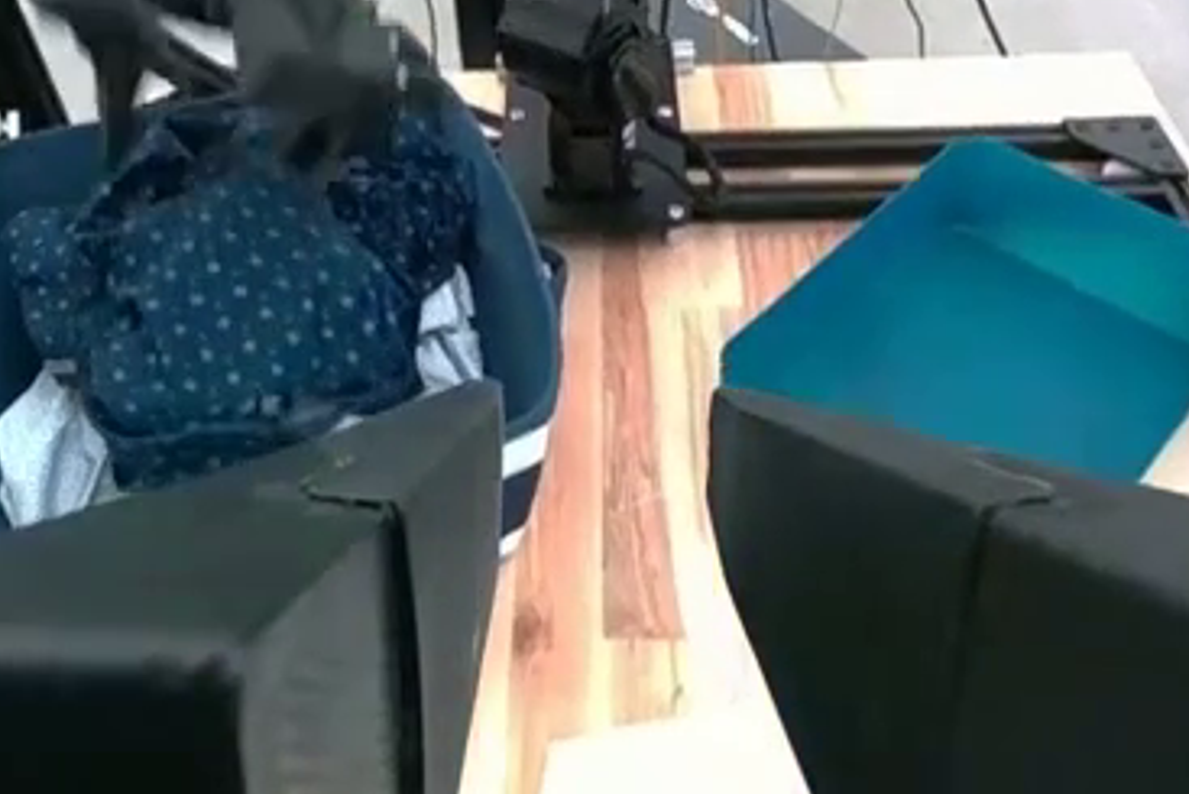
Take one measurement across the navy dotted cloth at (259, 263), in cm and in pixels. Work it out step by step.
True size ≈ 23.4 cm
Edges: (36, 342), (470, 189)
Size in pixels = sqrt((470 - 36)^2 + (342 - 189)^2) = 460 px
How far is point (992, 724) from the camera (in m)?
0.064
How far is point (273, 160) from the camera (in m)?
0.459
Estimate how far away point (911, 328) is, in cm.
62.8
